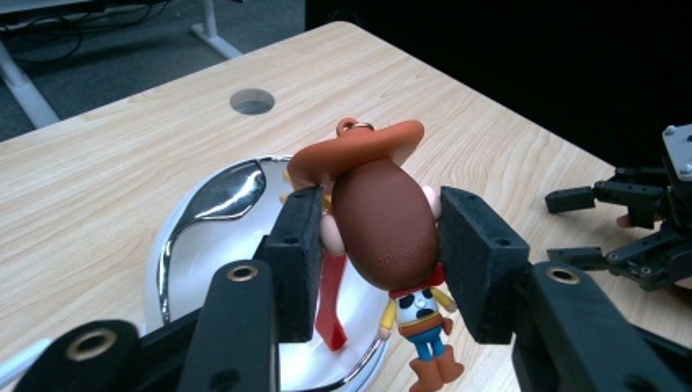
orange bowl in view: no
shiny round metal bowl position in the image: 203,221
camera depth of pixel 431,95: 458 mm
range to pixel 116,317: 235 mm
